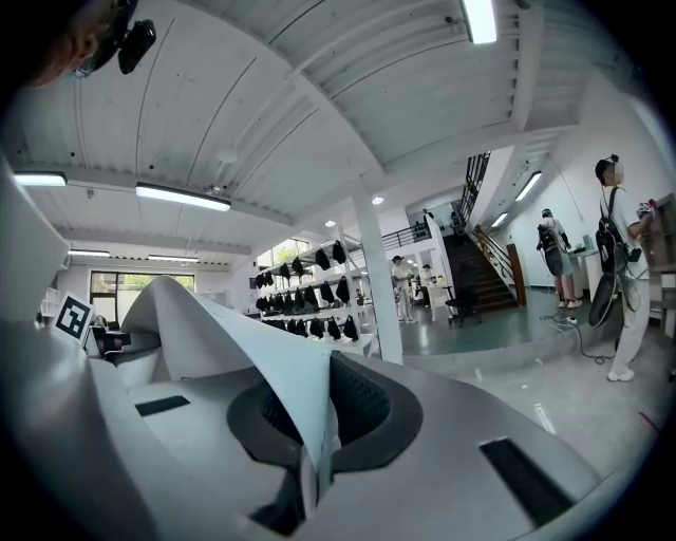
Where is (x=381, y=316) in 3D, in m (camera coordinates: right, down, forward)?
(0.580, 0.551, 1.939)

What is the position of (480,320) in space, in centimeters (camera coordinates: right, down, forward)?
(258.9, 86.1, 223.7)

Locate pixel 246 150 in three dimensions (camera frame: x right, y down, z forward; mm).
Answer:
(-971, -1334, 1366)

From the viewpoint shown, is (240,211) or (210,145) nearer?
(210,145)

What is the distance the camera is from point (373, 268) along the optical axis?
2.039 metres

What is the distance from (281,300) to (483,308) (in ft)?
13.221

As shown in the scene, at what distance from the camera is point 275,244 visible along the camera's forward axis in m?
3.497

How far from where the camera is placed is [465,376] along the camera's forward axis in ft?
4.573

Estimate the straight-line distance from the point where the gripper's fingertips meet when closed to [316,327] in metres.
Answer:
1.863

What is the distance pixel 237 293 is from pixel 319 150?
16.332ft

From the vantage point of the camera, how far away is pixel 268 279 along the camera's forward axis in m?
2.539

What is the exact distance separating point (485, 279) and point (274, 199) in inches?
185.16

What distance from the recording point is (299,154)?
5.312ft

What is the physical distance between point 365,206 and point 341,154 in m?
0.756

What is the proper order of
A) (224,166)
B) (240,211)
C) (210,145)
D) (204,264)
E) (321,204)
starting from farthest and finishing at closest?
(204,264)
(321,204)
(240,211)
(224,166)
(210,145)

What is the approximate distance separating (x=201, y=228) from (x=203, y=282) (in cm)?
240.5

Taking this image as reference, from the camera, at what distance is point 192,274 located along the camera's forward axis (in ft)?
13.229

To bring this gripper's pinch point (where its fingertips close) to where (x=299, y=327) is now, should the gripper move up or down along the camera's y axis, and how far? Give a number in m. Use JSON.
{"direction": "down", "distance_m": 0.652}

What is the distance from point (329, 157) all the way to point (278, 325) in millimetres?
2432

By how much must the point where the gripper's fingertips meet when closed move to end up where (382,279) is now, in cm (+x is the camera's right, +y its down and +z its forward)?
(60.3, 3.3, 187.2)

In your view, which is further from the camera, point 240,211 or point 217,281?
point 217,281

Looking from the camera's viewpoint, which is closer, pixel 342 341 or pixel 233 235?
pixel 342 341

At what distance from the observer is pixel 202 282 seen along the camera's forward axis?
4.097m

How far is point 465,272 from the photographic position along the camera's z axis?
2.631 meters

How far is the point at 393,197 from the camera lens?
22.625ft

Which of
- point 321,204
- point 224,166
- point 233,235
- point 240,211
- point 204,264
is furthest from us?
point 204,264

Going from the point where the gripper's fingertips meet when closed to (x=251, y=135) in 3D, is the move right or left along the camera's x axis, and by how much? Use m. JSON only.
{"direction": "left", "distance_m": 0.835}
